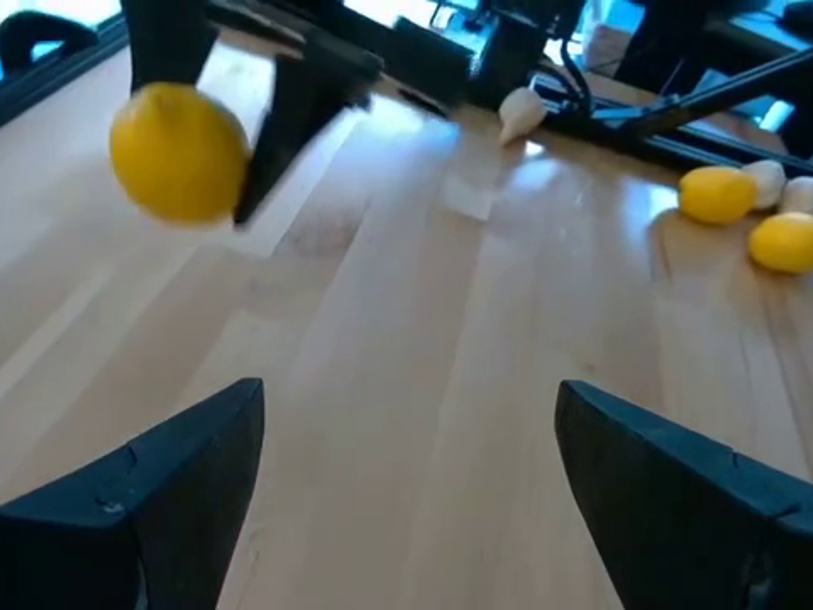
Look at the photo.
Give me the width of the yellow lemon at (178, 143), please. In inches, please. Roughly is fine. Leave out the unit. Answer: 2
